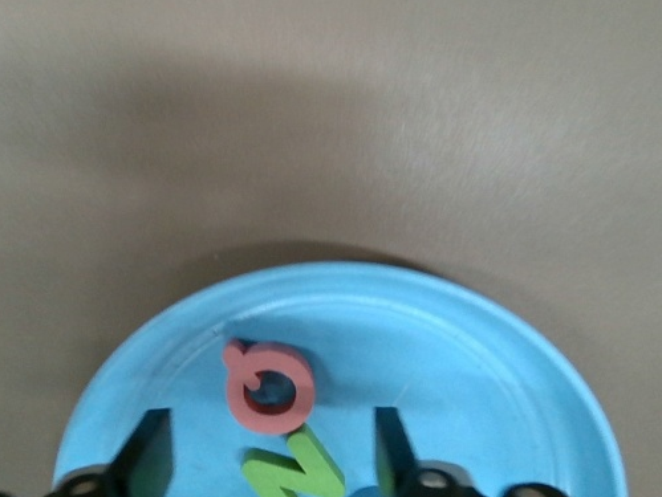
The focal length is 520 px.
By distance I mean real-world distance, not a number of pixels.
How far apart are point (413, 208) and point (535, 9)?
7.6 centimetres

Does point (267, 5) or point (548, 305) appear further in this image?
point (548, 305)

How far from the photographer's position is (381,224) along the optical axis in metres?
0.183

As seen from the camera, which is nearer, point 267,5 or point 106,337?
point 267,5

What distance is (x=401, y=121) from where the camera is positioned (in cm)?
17.6

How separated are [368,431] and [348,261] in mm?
65

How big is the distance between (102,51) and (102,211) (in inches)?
2.17

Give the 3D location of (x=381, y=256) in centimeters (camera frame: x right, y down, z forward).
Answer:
(1.8, 0.3, 18.6)

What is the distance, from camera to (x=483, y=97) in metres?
0.175

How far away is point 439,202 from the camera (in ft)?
0.597

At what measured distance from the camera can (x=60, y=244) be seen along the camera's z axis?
0.596 feet

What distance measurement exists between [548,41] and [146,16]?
0.134m

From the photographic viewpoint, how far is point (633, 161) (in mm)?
180

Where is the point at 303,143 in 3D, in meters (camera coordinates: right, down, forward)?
(-0.010, -0.036, 0.177)

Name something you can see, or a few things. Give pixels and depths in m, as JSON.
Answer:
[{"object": "blue plate", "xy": [515, 361], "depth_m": 0.179}]

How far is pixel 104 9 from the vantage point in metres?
0.167

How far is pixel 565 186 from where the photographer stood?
18.2cm
